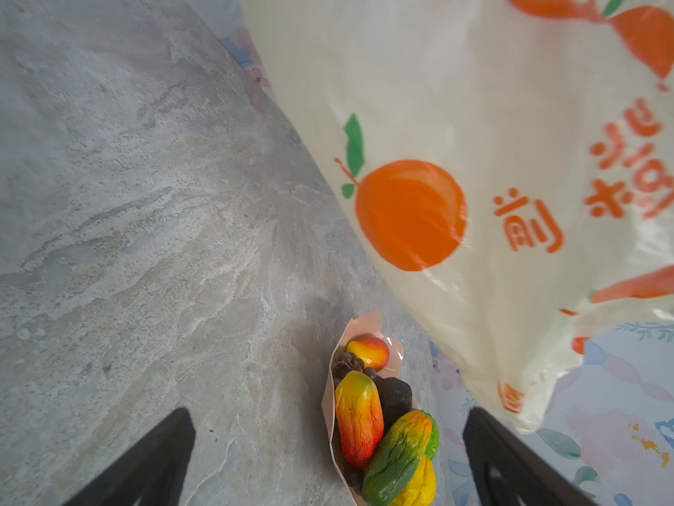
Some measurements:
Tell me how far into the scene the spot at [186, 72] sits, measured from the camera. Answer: Maybe 35.0 cm.
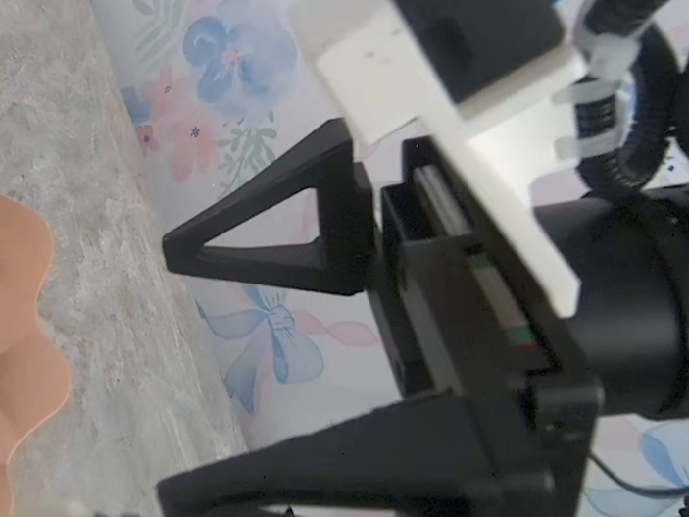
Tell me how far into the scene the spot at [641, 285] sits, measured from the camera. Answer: Maybe 20.3 cm.
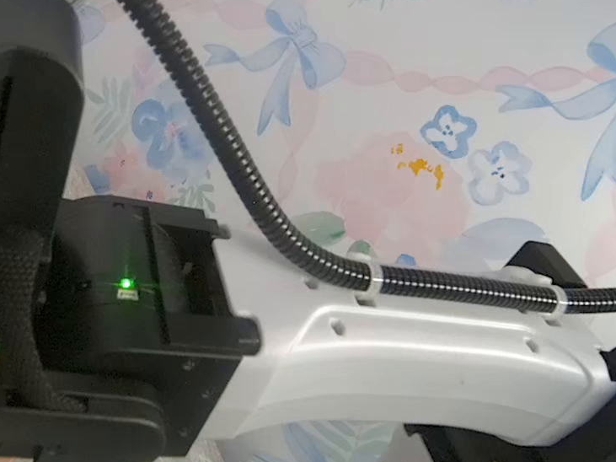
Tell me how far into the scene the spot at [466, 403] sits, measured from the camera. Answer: Maybe 26.4 cm.
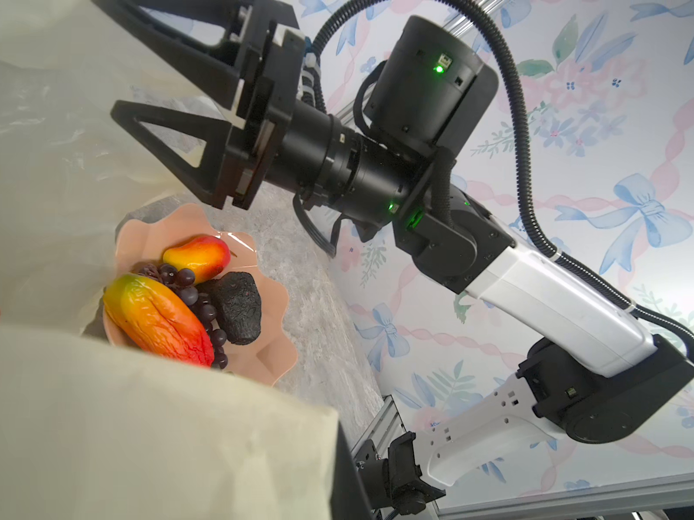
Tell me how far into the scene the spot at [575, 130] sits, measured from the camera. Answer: Maybe 67.1 cm.
